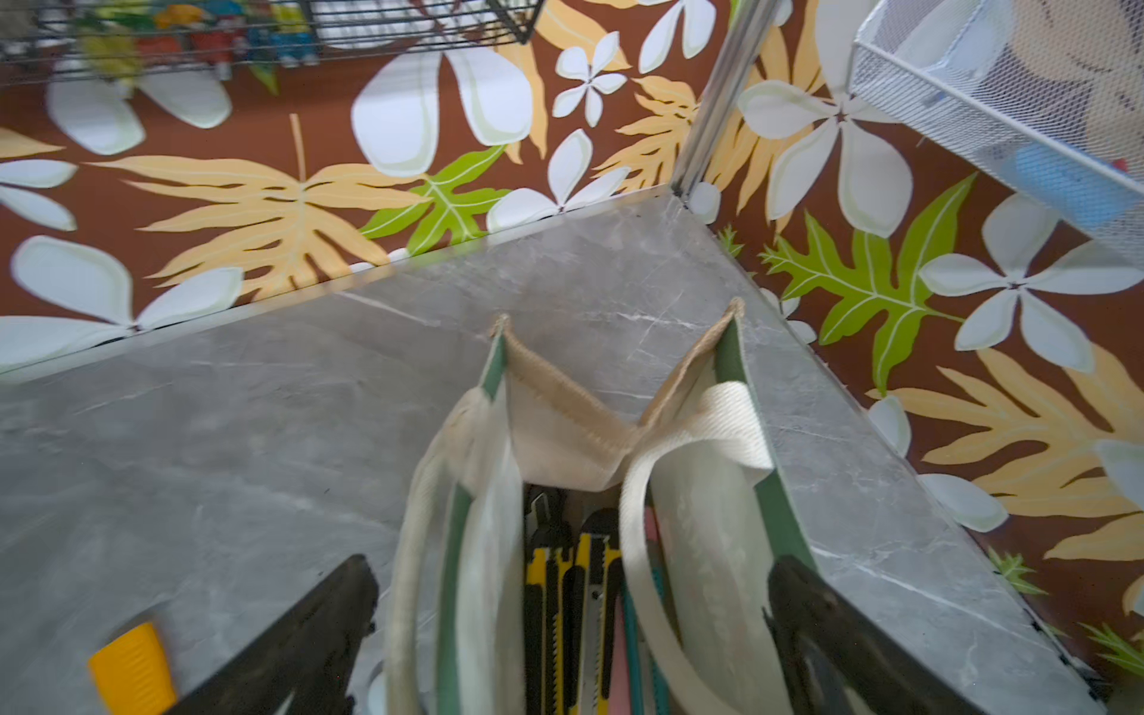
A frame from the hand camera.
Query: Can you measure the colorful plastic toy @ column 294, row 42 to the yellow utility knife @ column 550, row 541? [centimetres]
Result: 33.6
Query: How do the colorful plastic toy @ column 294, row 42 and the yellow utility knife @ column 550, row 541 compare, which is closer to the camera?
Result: colorful plastic toy
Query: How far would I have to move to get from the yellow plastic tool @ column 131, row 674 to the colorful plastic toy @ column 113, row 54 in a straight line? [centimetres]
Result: 35.4
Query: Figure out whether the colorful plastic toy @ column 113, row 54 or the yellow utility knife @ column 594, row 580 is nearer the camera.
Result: colorful plastic toy
